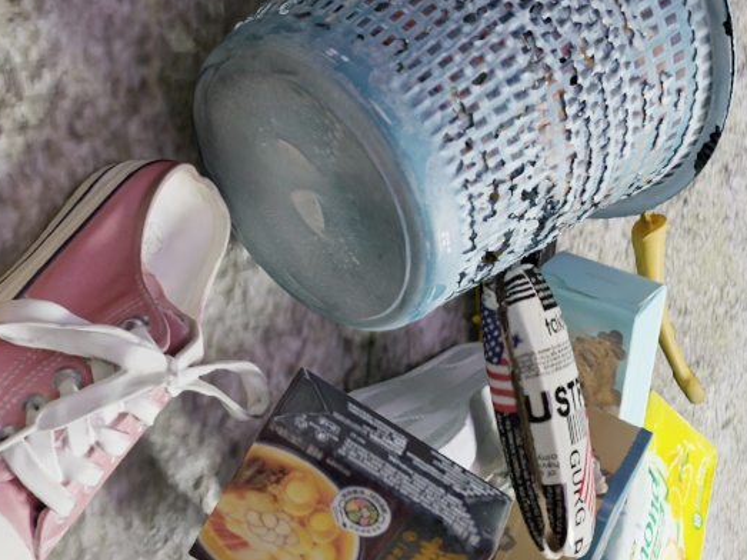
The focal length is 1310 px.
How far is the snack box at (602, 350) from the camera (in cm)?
85.5
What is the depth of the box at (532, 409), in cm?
71.0
